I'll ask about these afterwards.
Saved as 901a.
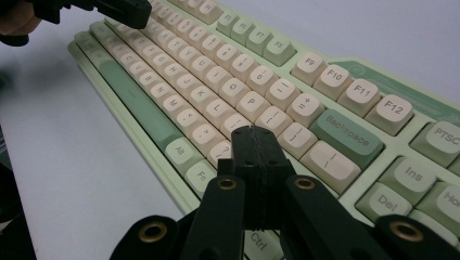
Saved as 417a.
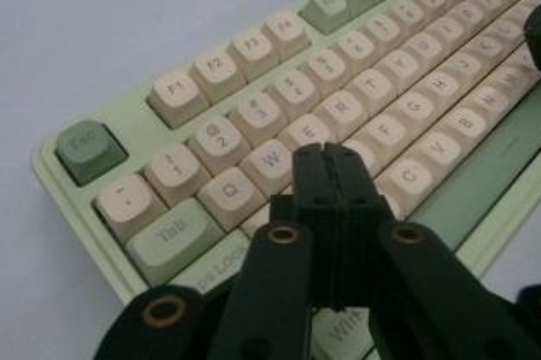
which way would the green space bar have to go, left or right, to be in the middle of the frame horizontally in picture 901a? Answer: right
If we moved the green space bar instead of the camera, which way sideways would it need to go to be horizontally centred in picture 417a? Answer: left
